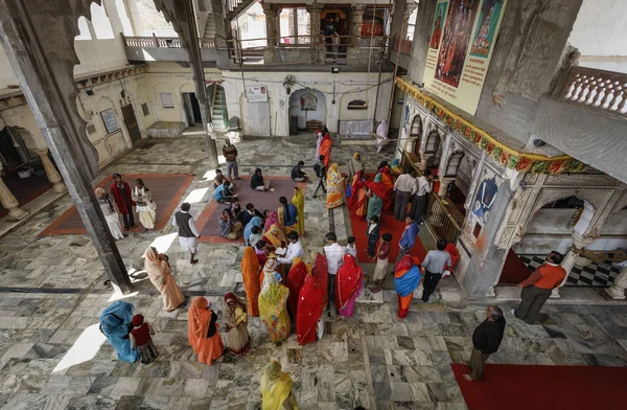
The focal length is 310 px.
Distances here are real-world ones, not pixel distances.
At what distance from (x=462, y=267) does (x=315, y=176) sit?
6.36 metres

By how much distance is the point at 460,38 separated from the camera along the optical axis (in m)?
6.62

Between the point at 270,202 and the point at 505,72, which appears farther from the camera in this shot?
the point at 270,202

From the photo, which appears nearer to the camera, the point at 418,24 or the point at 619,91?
the point at 619,91

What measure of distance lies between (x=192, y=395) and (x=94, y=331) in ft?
8.09

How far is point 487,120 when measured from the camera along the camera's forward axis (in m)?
5.70

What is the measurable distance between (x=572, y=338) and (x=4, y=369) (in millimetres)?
9666

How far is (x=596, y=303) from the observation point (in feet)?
20.5

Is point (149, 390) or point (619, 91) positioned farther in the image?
point (149, 390)

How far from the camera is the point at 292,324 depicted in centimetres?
560

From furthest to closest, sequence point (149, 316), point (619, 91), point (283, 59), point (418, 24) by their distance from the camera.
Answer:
point (283, 59)
point (418, 24)
point (149, 316)
point (619, 91)

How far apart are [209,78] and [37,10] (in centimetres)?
1176

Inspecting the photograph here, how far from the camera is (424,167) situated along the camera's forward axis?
9.17m

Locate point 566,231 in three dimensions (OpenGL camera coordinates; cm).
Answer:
(601, -63, -729)

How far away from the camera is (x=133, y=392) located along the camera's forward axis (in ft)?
15.2

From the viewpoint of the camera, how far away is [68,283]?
21.7 ft

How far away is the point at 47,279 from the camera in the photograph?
6.73m

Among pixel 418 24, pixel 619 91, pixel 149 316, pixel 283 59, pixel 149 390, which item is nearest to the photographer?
pixel 619 91

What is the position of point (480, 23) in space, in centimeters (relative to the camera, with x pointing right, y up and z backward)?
(316, 344, -583)

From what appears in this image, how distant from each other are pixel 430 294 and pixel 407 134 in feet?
20.2

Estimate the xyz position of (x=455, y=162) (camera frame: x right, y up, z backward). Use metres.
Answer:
(3.49, 1.04, -7.57)

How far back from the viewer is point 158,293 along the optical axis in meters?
6.38

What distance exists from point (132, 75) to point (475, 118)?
15.0 metres
